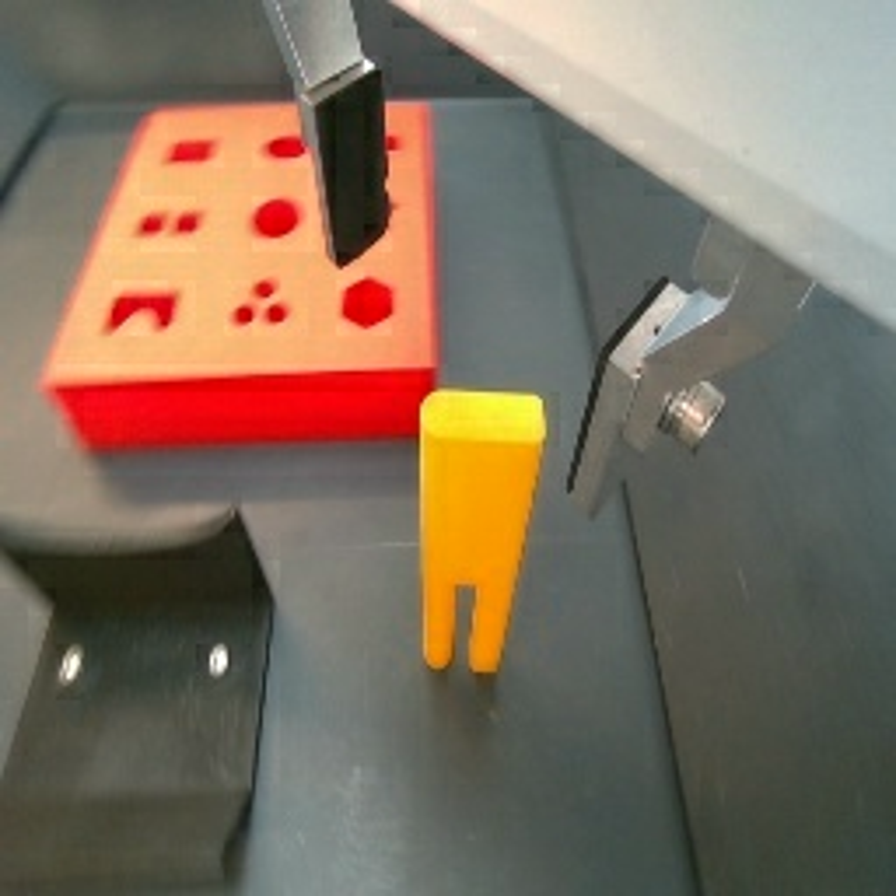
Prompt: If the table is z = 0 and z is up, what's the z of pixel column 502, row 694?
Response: approx. 0.000 metres

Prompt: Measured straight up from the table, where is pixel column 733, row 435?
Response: approx. 0.058 metres

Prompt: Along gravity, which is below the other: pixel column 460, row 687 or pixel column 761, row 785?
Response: pixel column 460, row 687

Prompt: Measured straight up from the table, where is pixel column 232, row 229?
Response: approx. 0.049 metres

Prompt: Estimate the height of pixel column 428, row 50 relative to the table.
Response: approx. 0.034 metres

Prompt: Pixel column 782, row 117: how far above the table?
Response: approx. 0.254 metres

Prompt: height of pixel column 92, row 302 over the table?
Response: approx. 0.050 metres

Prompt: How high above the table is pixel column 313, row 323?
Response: approx. 0.050 metres

